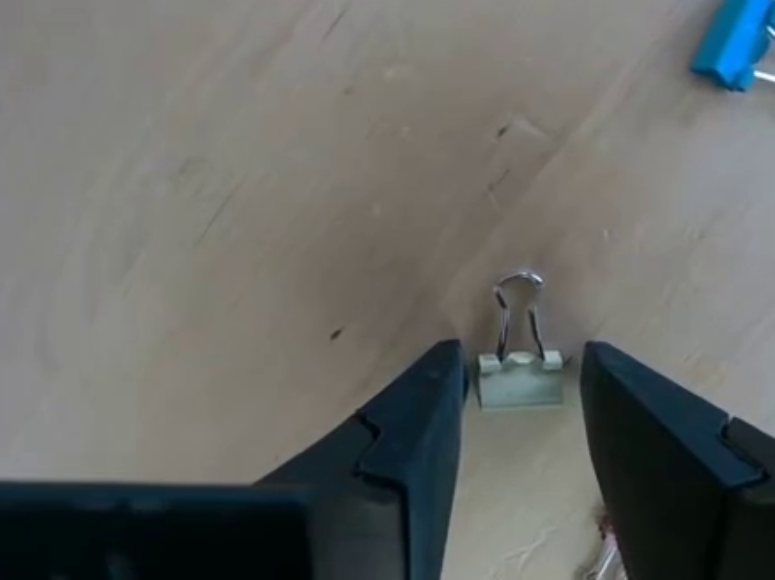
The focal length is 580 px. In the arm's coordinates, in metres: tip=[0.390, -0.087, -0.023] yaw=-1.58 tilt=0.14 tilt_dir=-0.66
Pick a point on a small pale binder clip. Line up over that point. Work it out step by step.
Small pale binder clip: pixel (521, 368)
Where the gripper would land: (506, 367)
Error right in the picture ≈ 0.001 m
Error up in the picture ≈ 0.005 m
Picture right, in the arm's axes = (cos(yaw), sin(yaw)) = (cos(-1.58), sin(-1.58)) = (-0.009, -1.000)
Picture up, in the arm's axes = (-sin(yaw), cos(yaw)) = (1.000, -0.009)
Move = error right × picture right + error up × picture up = 0.001 × (-0.009, -1.000) + 0.005 × (1.000, -0.009) = (0.005, -0.001) m
Target = tip + move = (0.390, -0.087) + (0.005, -0.001) = (0.395, -0.088) m
Length of the move = √(0.005² + (-0.001)²) = 0.005 m
Lined up to begin with (within 0.02 m)? 0.005 < 0.02, so yes
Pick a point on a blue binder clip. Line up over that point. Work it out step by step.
Blue binder clip: pixel (738, 36)
Where the gripper would land: (506, 367)
Error right in the picture ≈ 0.030 m
Error up in the picture ≈ 0.058 m
Picture right, in the arm's axes = (cos(yaw), sin(yaw)) = (cos(-1.58), sin(-1.58)) = (-0.009, -1.000)
Picture up, in the arm's axes = (-sin(yaw), cos(yaw)) = (1.000, -0.009)
Move = error right × picture right + error up × picture up = 0.030 × (-0.009, -1.000) + 0.058 × (1.000, -0.009) = (0.058, -0.031) m
Target = tip + move = (0.390, -0.087) + (0.058, -0.031) = (0.448, -0.118) m
Length of the move = √(0.058² + (-0.031)²) = 0.066 m
Lined up to begin with (within 0.02 m)? 0.066 ≥ 0.02, so no
